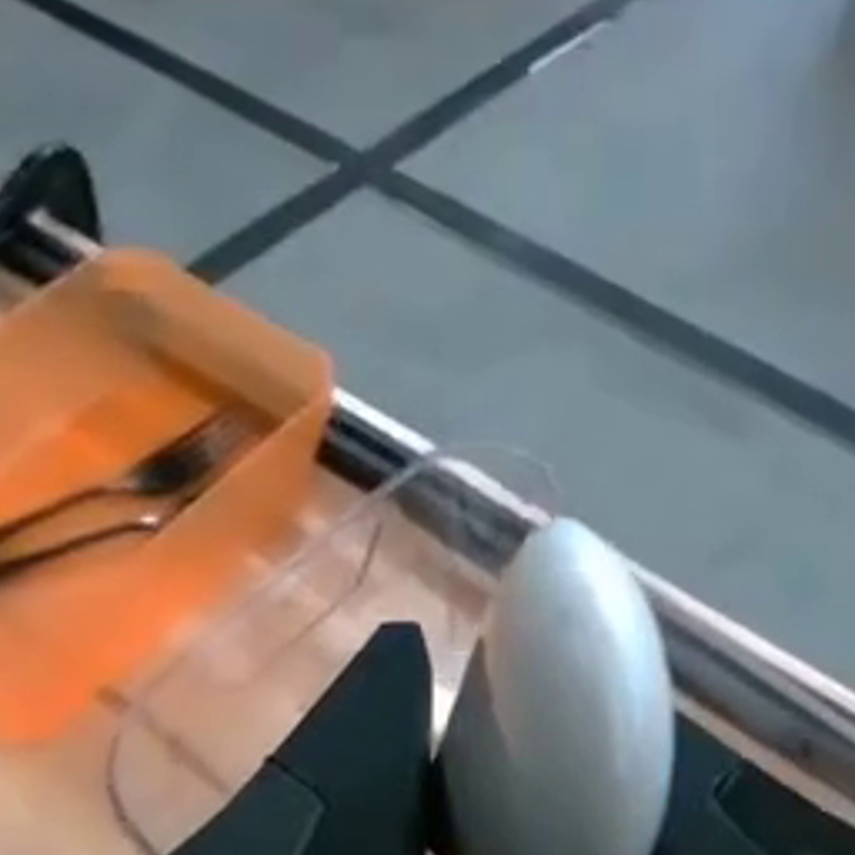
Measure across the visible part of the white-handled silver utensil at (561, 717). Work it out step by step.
True span ~ 1.6 cm
Endpoints: (464, 682), (672, 757)
Span in pixels = sqrt((672 - 464)**2 + (757 - 682)**2) = 221 px
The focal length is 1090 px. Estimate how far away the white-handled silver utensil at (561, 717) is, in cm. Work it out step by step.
Depth = focal length * true span / span in pixels = 1090 * 1.6 / 221 = 7.9 cm
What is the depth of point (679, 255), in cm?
189.2
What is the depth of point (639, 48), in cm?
230.5
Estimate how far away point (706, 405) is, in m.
1.68
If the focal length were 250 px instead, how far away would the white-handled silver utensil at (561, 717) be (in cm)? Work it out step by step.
Depth = focal length * true span / span in pixels = 250 * 1.6 / 221 = 1.8 cm
